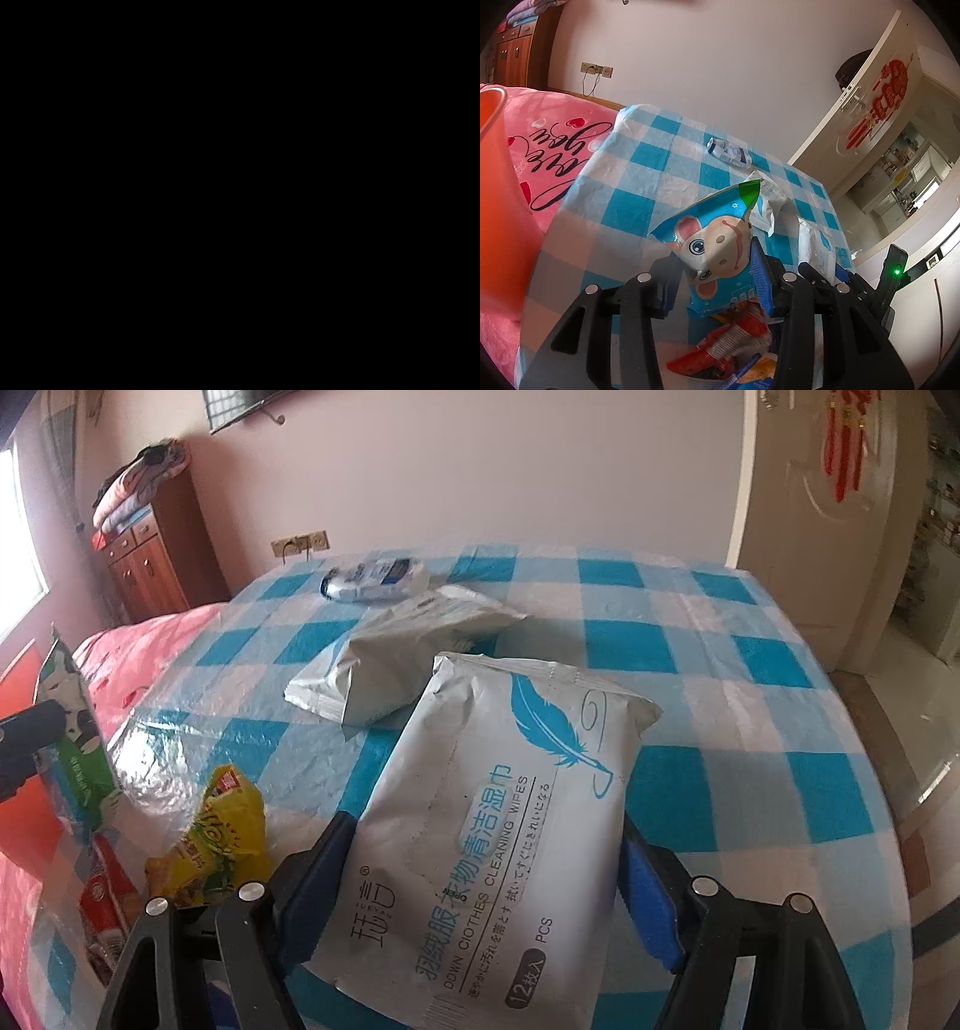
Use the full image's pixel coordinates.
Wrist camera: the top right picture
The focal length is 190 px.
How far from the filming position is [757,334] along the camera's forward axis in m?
0.127

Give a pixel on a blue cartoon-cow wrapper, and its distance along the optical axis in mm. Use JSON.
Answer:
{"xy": [717, 237], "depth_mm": 102}

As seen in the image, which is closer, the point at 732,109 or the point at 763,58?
the point at 763,58

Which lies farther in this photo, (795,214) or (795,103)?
(795,103)

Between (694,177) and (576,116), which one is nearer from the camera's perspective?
(694,177)

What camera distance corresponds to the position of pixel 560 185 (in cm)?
26.3

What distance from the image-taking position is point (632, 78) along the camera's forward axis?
1.098 metres

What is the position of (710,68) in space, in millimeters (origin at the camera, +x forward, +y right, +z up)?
(1072, -45, 898)

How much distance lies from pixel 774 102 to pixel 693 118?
65.0 centimetres

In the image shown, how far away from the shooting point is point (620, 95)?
3.923 ft

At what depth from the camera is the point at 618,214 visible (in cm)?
19.4

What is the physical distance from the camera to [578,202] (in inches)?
6.82

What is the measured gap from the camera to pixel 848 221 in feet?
7.710

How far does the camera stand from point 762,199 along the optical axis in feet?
0.921

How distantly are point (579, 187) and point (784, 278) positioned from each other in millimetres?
235

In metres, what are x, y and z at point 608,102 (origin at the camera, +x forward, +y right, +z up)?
(1.220, -0.927, 0.793)

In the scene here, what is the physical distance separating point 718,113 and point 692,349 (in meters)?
1.435

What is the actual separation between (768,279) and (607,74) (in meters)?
1.666
